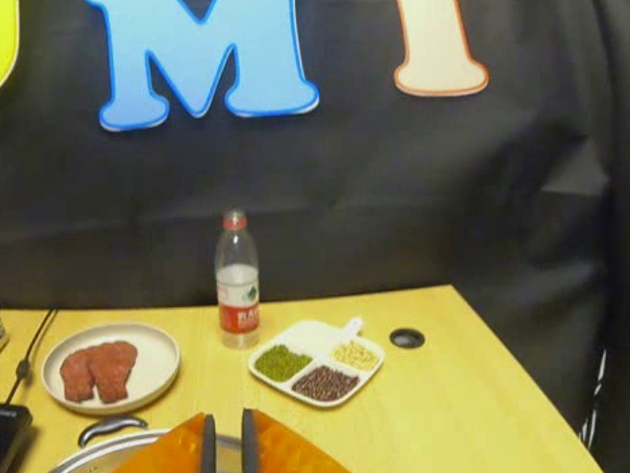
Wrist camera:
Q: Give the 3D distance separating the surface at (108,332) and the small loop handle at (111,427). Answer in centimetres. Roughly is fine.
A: 22 centimetres
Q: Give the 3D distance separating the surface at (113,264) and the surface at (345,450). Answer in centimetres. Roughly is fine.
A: 51 centimetres
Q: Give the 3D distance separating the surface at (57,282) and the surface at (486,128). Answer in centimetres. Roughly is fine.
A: 82 centimetres
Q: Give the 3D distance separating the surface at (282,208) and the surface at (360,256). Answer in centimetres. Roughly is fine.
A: 17 centimetres
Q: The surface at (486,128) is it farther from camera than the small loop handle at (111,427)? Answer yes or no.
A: Yes
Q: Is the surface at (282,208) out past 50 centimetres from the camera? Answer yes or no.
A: Yes
